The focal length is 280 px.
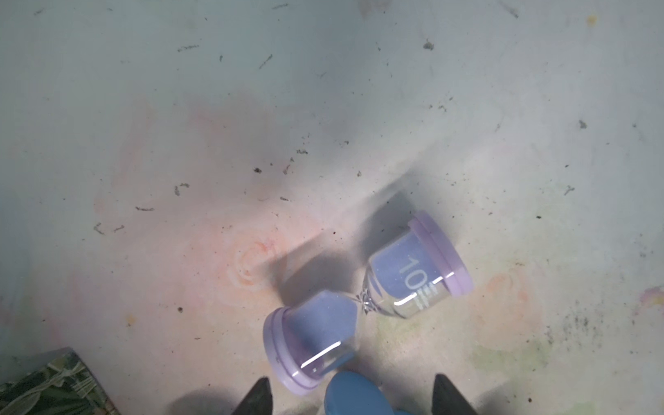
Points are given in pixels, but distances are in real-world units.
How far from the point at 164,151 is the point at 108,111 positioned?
0.035m

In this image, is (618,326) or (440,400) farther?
(618,326)

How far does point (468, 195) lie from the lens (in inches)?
6.08

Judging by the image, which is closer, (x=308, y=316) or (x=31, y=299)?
(x=308, y=316)

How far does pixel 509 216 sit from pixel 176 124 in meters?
0.195

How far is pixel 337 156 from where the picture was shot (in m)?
0.156

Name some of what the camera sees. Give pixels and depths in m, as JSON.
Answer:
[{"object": "blue hourglass", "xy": [360, 409], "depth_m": 0.147}, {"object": "lilac hourglass", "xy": [368, 303], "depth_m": 0.151}]

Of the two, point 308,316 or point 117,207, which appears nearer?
point 308,316

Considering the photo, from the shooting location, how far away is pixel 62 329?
18.1 cm

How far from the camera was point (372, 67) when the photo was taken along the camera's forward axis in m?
0.150

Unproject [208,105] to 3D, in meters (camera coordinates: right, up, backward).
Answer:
(-0.067, 0.051, -0.157)

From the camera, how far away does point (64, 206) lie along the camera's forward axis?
170 mm

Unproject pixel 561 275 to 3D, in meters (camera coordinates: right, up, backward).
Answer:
(0.138, -0.038, -0.157)

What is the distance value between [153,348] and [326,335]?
121 millimetres

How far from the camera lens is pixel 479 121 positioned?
14.9 centimetres

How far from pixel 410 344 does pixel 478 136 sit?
4.82 inches

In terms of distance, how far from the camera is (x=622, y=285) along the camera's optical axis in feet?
0.511

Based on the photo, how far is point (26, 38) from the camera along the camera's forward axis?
0.523ft
